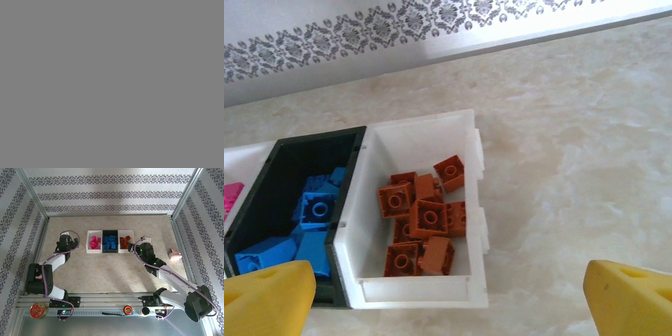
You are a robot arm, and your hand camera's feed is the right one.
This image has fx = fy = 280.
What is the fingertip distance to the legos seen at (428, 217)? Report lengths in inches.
7.2 inches
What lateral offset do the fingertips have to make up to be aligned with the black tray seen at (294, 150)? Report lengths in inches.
7.3 inches left
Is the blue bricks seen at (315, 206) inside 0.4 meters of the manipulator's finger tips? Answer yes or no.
yes
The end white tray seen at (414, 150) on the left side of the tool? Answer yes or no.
yes
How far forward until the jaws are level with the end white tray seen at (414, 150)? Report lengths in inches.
9.3 inches
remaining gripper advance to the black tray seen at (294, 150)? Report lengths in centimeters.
24.1 centimeters
